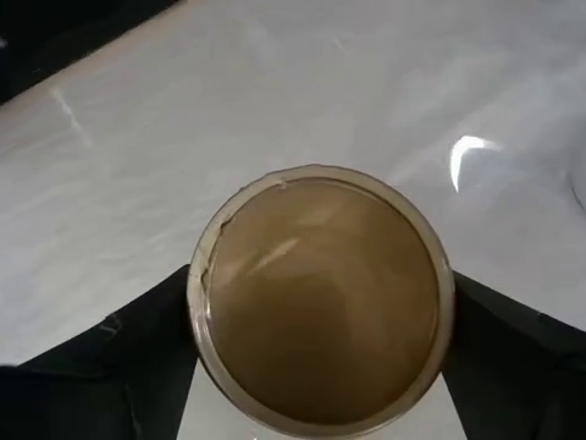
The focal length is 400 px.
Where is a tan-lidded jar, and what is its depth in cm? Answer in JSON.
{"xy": [320, 293], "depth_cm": 8.9}
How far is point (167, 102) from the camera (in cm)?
22.9
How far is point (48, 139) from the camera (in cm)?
22.1
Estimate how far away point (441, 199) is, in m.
0.21
